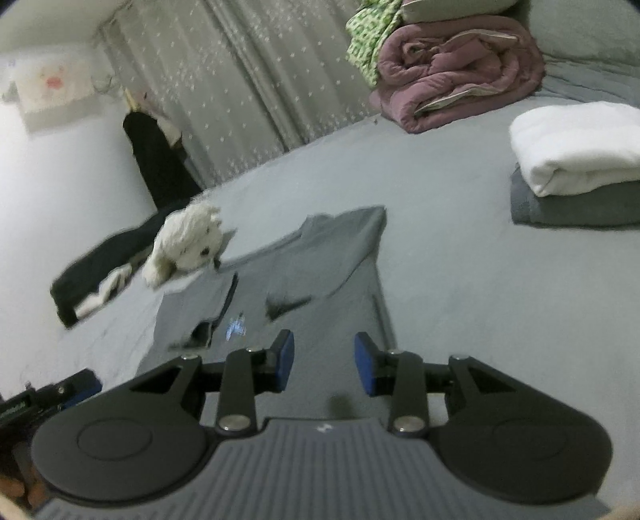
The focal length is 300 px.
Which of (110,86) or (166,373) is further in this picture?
(110,86)

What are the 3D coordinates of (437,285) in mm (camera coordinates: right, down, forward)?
(98, 18, 240)

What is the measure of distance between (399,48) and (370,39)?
0.430 ft

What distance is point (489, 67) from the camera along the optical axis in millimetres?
565

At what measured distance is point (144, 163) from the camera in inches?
78.79

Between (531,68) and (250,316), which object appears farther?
(531,68)

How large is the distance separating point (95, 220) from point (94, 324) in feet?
4.840

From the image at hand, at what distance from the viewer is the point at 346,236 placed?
0.360 m

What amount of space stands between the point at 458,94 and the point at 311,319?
27.26 inches

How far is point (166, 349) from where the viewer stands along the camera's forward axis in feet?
1.061

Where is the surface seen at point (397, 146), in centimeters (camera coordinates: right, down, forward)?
(17.7, -27.7, 64.5)

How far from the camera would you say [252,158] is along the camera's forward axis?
88.24 inches

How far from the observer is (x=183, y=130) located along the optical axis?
2113 mm

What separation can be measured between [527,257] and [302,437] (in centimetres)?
24.4

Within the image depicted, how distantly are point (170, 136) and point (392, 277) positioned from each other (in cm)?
247.0

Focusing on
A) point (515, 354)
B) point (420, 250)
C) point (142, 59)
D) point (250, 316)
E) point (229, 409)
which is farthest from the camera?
point (142, 59)

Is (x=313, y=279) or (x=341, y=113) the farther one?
(x=341, y=113)

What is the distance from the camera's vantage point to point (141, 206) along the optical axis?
6.655 ft

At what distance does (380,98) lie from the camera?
86.2 centimetres

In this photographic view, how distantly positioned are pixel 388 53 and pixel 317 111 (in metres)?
1.544

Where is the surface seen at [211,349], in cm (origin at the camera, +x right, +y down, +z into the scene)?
(-12.4, 9.5, 30.7)

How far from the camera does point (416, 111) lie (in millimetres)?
661

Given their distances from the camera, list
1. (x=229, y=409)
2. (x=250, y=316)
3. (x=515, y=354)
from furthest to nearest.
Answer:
(x=250, y=316), (x=515, y=354), (x=229, y=409)
